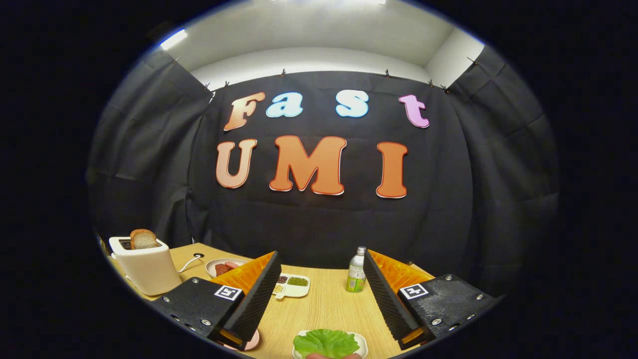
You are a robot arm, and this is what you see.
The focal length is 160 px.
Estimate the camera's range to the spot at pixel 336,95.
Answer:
Around 33.7 inches.
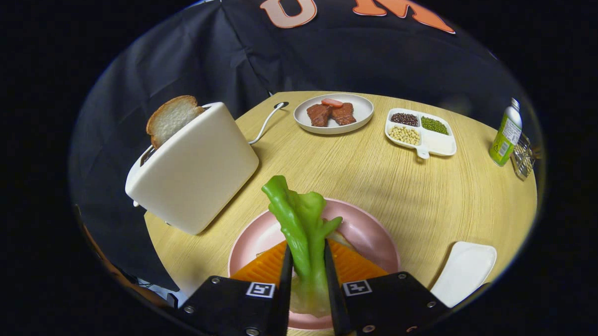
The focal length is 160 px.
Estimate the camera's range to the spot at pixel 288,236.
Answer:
Around 4.7 inches.
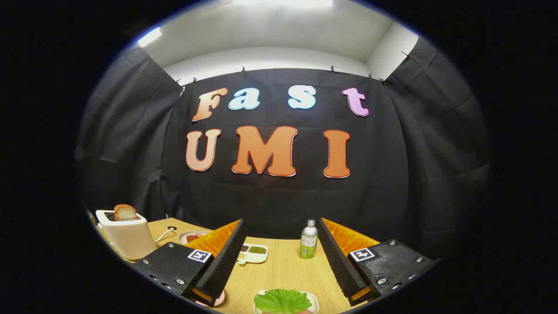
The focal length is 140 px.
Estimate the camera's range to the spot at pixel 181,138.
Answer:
Around 36.8 inches.
